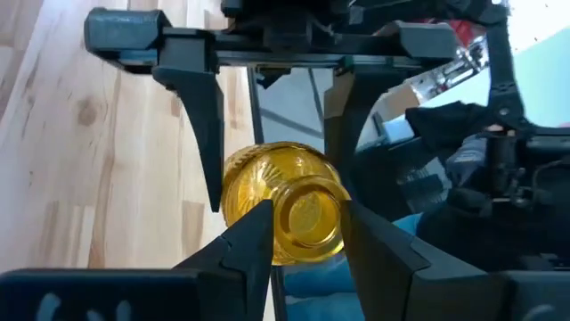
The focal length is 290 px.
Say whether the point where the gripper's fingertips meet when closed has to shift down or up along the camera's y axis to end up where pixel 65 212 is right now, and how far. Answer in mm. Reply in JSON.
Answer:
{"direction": "down", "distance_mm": 29}

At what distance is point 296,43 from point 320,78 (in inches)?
114.23

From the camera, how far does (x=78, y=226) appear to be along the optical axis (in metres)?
0.28

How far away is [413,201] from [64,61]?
148.7 cm

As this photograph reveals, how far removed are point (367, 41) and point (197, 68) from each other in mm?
90

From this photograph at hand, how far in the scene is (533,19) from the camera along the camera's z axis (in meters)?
3.10

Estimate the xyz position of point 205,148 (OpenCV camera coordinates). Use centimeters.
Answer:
(-4.1, -0.7, 14.7)

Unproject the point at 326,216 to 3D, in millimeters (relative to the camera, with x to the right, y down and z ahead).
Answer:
(15, 21, 111)

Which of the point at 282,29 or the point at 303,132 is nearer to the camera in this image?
the point at 282,29

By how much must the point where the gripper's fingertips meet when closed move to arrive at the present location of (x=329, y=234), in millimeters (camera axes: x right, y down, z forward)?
(7, 8, 2)

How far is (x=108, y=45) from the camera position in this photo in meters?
0.12

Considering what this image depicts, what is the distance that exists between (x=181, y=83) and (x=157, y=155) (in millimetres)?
267

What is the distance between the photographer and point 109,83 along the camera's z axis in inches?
14.45

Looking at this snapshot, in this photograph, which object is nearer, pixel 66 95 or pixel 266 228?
pixel 266 228

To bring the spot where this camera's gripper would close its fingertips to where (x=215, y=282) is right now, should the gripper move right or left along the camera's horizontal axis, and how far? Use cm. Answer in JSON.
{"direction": "left", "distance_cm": 2.0}

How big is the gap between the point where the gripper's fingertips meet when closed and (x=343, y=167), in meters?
0.06

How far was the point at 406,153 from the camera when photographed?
1394 millimetres

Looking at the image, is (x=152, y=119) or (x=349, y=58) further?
(x=152, y=119)

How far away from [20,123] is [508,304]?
38.7cm

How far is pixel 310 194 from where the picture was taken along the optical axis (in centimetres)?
11.0

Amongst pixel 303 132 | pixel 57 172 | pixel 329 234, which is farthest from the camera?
pixel 303 132

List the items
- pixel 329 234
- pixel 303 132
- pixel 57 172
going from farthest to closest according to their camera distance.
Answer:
1. pixel 303 132
2. pixel 57 172
3. pixel 329 234

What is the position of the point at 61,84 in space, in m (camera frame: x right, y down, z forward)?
(-0.257, -0.089, 0.325)

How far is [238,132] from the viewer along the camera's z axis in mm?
495

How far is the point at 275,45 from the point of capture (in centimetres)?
14.2

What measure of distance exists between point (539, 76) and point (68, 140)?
393.2 cm

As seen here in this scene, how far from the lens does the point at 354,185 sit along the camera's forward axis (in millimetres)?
1236
